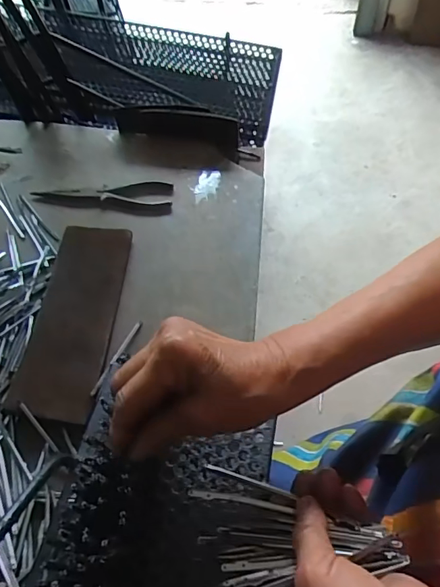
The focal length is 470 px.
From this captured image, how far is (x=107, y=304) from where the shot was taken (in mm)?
527

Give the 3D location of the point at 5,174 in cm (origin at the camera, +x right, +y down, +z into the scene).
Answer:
(-30.9, -17.2, 67.7)

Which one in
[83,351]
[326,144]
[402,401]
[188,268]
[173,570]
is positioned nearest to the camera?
[173,570]

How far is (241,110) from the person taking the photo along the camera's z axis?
759 mm

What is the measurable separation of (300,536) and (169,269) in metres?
0.365

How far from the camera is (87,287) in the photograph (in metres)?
0.539

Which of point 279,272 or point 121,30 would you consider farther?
point 279,272

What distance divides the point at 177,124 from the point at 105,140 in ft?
0.382

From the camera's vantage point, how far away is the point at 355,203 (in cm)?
138.8

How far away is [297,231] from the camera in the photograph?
1.308 metres

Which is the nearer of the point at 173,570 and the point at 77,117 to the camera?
the point at 173,570

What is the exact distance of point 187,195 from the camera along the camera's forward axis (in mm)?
648

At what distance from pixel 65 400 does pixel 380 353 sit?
0.303 meters

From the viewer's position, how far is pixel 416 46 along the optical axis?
1885mm

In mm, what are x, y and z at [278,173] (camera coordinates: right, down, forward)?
(182, -376, 1467)

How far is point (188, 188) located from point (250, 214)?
99 mm

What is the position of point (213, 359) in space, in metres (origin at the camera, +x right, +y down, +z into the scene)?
(-0.004, 0.039, 0.279)

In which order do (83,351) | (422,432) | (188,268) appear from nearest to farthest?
1. (422,432)
2. (83,351)
3. (188,268)

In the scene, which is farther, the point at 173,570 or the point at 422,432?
the point at 422,432

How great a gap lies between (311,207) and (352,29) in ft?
3.685

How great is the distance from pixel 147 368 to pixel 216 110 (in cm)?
59.6

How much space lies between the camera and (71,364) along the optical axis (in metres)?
0.487

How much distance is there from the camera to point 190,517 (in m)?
0.335
